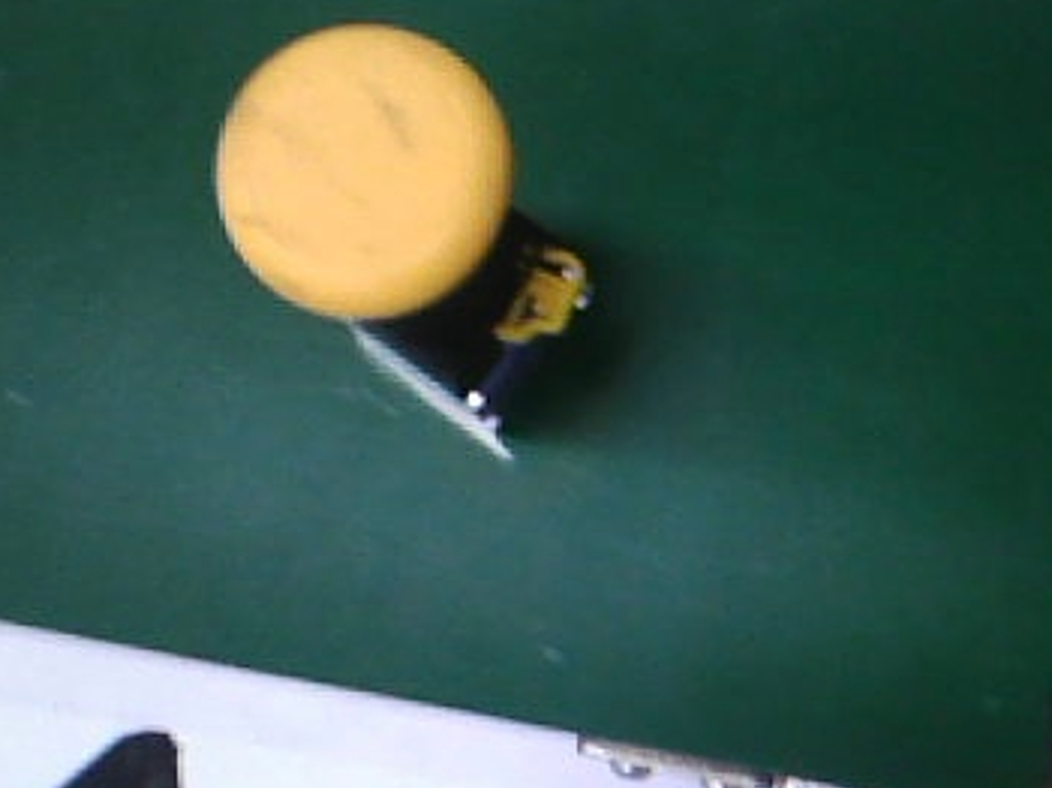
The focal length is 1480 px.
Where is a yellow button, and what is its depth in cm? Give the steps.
Location: (365, 142)
Opposite edges: (217, 171), (509, 171)
Size in the image = 509 - 217 = 292 px
Physical size ≈ 3.4 cm
Depth = focal length × physical size / size in the image = 1480 × 3.4 / 292 = 17.2 cm
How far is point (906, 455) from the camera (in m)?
0.252
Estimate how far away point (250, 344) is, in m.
0.265
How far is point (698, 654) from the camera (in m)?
0.248
